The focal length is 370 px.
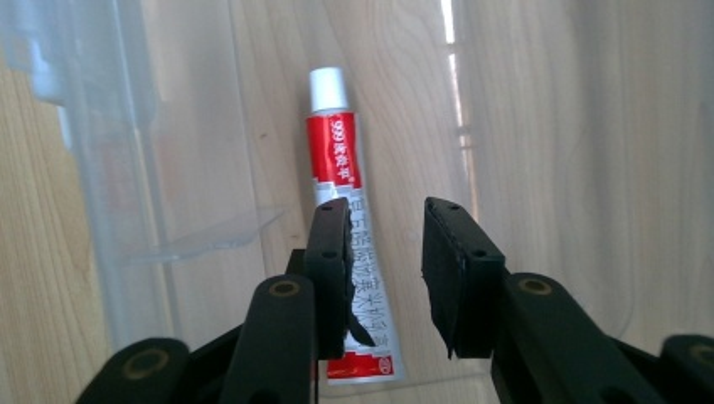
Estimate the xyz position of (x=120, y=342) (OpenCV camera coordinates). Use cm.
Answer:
(-10.5, 6.2, 16.1)

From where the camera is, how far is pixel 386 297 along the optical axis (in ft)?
0.511

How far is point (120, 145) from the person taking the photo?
0.154 metres

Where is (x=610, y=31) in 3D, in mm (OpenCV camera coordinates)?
(115, -78, 163)

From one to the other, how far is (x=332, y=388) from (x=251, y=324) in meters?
0.127

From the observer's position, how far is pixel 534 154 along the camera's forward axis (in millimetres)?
166

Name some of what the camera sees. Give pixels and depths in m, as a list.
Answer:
- red-and-white ointment tube (366, 260): 0.149 m

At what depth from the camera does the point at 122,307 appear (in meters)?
0.160

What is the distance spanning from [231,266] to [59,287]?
7.4 centimetres

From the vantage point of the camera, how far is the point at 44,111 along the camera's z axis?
0.494ft

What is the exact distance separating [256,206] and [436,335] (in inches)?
4.03

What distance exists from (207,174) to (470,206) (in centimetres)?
11.7

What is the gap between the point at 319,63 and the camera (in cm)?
15.6

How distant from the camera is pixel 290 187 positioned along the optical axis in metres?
0.160

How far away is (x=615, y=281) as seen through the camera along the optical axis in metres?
0.175
